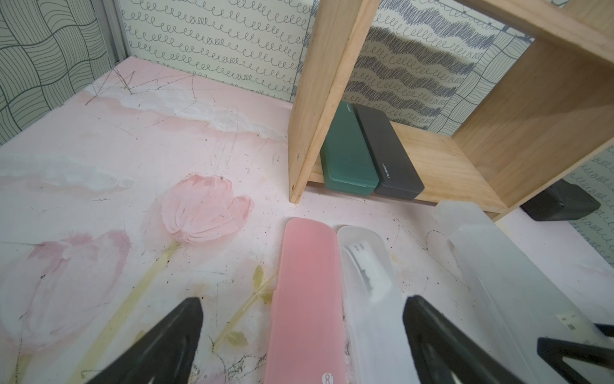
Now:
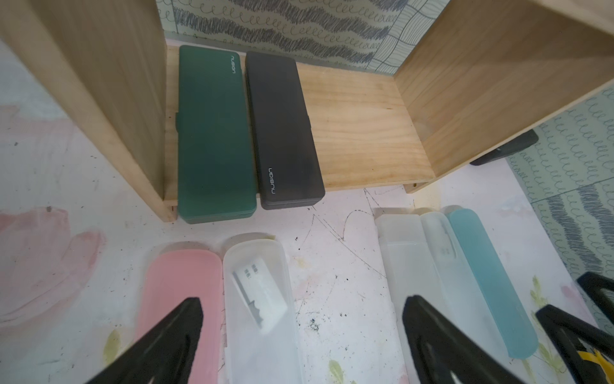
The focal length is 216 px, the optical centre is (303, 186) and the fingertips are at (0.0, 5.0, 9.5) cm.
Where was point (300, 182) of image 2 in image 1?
[405, 176]
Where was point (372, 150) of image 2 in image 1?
[447, 178]
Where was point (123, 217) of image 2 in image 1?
[264, 193]
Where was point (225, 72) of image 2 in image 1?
[345, 110]
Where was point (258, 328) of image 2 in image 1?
[369, 295]
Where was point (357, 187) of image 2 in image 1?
[441, 199]
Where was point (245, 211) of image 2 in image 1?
[371, 184]
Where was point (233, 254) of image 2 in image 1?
[344, 233]
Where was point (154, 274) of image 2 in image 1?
[291, 230]
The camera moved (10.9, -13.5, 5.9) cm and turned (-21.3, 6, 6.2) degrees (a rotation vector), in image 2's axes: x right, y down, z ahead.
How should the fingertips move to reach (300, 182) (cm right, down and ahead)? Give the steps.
Match in image 1: (405, 176)
Lens distortion: small
With the camera's turn undone = (405, 176) rotated by (21.3, -6, -6.2) degrees = (381, 82)
Shift in y = 82 − 182 = -100 px
Pixels from centre = 82 − 186 = -104 px
Depth = (focal length × move down − pixels from centre × move ahead) / shift = (216 × (-13.5) − (-104) × 5.9) / (-100) = (-2916 − (-613.6)) / (-100) = -2302.4 / (-100) = 23.0 cm
Right of the camera = (x − centre x) × depth / focal length = (300 − 303) × 23.0 / 216 = -0.3 cm
Down from the camera = (y − centre y) × depth / focal length = (182 − 186) × 23.0 / 216 = -0.4 cm
From the fingertips = (right, down, depth) − fingertips = (-0.3, -0.4, 23.0) − (0.0, 5.0, 9.5) = (-0.3, -5.4, 13.5) cm
If I closed now, would that point be between the fingertips? no
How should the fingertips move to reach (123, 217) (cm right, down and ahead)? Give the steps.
Match in image 1: (264, 193)
Lens distortion: small
With the camera's turn undone = (264, 193) rotated by (21.3, -6, -6.2) degrees = (233, 115)
Shift in x = 233 − 123 = 110 px
Pixels from centre = 233 − 303 = -70 px
Depth = (focal length × move right − pixels from centre × move ahead) / shift = (216 × 10.9 − (-70) × 5.9) / 110 = (2354.4 − (-413)) / 110 = 2767.4 / 110 = 25.2 cm
Right of the camera ≈ -21.1 cm
Down from the camera ≈ 3.4 cm
From the fingertips = (right, down, depth) − fingertips = (-21.1, 3.4, 25.2) − (0.0, 5.0, 9.5) = (-21.1, -1.6, 15.7) cm
If I closed now, would that point be between the fingertips? no
